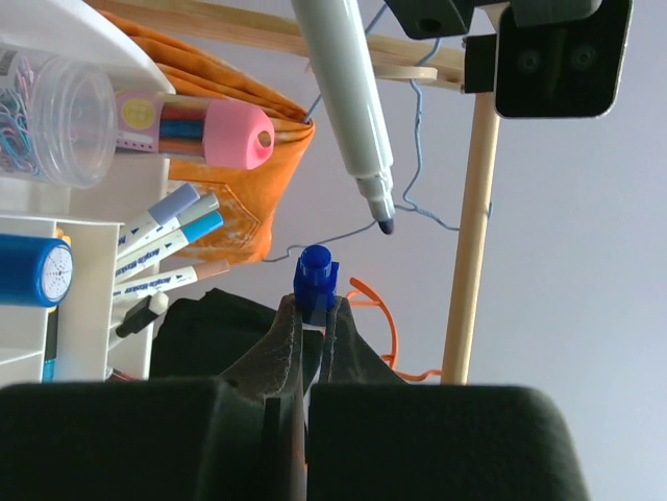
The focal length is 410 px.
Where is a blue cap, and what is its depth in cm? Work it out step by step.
Location: (210, 223)
Endpoints: (186, 236), (221, 217)
Size in the image = √((221 - 186)² + (236 - 217)²) = 40 px
Actual size ≈ 2.9 cm
Depth = focal length × actual size / size in the image = 410 × 2.9 / 40 = 29.7 cm
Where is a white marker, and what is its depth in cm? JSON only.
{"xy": [174, 240], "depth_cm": 28.8}
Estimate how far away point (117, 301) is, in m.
0.264
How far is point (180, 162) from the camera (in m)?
0.342
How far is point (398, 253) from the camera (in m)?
0.682
